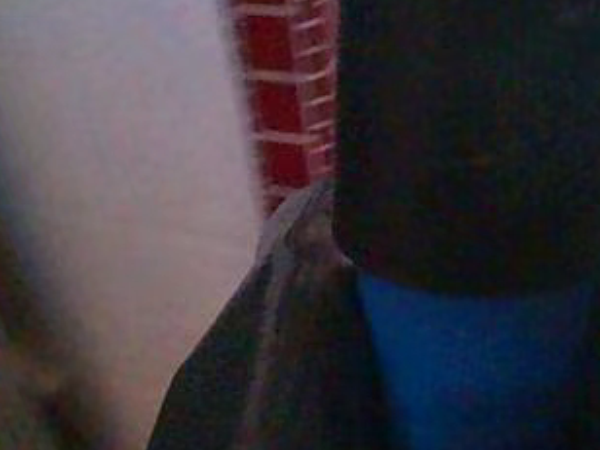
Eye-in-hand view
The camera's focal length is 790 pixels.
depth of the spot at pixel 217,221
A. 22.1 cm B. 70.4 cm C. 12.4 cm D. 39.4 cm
B. 70.4 cm
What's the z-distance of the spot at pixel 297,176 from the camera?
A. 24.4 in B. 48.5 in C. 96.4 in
A. 24.4 in
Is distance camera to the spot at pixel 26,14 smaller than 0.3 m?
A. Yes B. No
B. No
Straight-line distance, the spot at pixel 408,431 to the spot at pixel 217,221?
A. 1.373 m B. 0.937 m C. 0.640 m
C. 0.640 m
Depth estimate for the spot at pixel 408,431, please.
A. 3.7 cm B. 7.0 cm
B. 7.0 cm
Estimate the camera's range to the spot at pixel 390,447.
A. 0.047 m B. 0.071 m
B. 0.071 m
